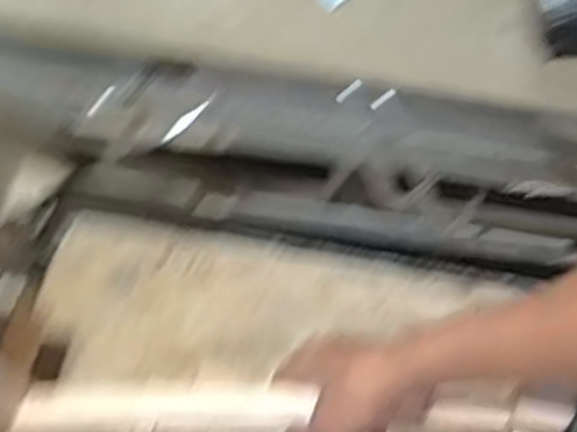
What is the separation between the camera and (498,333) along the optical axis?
1.723 feet

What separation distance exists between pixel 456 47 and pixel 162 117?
32.9 cm

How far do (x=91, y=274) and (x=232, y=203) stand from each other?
20.3cm

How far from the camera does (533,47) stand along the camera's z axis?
2.487ft

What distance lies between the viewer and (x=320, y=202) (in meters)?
1.133

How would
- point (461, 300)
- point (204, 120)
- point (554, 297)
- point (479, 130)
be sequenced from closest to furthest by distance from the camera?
point (554, 297)
point (479, 130)
point (204, 120)
point (461, 300)

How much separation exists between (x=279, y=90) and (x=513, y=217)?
0.414 metres

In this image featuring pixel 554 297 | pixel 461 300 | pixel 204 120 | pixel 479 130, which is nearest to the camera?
pixel 554 297

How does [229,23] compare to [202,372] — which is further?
[202,372]

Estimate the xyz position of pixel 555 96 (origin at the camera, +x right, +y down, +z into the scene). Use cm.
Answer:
(24.7, -11.0, 73.9)

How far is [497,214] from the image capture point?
107.6cm

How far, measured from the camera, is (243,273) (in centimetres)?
113.8

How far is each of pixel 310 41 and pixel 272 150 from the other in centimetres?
16.7

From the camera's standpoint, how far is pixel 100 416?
657 millimetres

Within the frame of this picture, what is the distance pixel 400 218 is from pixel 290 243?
156mm

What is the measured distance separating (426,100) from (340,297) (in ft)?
1.313

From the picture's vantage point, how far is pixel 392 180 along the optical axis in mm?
893

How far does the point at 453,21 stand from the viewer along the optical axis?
2.565ft

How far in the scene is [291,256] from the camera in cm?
114.0

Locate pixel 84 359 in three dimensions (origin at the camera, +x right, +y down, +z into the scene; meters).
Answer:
(-0.256, 0.181, 1.110)

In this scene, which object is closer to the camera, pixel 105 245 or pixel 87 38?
pixel 87 38

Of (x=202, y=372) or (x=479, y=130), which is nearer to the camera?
(x=479, y=130)

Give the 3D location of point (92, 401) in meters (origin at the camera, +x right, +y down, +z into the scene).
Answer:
(-0.147, 0.140, 0.665)
